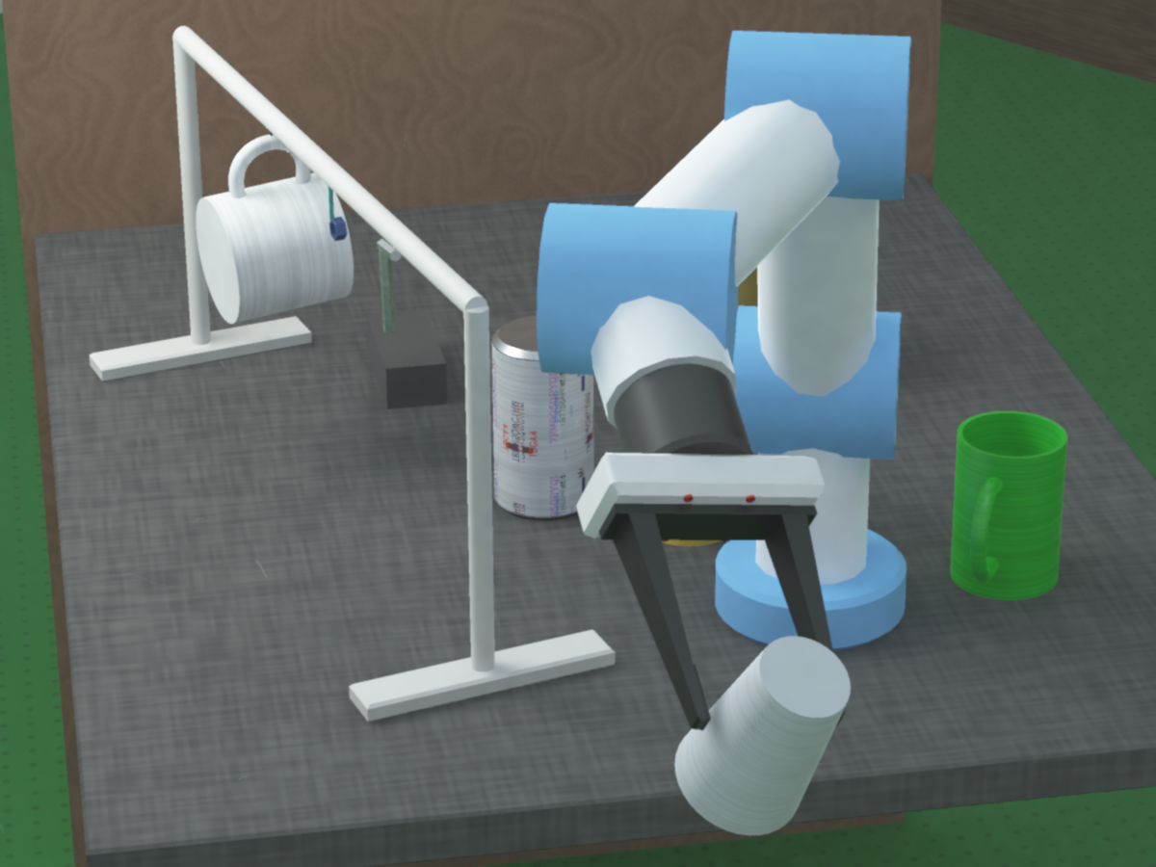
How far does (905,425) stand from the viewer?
2282mm

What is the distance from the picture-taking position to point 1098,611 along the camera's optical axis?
204.0 cm

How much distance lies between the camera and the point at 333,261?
7.058 feet

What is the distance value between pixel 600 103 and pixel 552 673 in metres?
0.797

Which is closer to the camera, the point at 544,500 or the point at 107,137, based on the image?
the point at 544,500

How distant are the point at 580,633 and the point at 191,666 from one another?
0.237 metres

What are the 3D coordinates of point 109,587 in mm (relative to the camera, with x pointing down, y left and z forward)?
(97, 297, 2073)

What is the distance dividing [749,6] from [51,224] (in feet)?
1.921

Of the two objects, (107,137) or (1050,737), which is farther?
(107,137)

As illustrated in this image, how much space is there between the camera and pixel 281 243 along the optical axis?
7.005 feet

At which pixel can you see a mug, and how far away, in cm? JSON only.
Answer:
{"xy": [1008, 505], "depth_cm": 202.4}

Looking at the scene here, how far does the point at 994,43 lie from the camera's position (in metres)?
4.960

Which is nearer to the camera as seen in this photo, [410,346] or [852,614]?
[852,614]

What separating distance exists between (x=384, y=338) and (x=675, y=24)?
1.452 ft

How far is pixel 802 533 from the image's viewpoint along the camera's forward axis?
1631 mm

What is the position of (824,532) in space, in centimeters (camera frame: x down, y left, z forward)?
(6.0, -14.9, 198.3)

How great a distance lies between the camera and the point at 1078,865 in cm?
293.5

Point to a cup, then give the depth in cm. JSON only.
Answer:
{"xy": [764, 738], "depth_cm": 153.0}

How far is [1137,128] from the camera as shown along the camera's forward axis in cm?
462.8
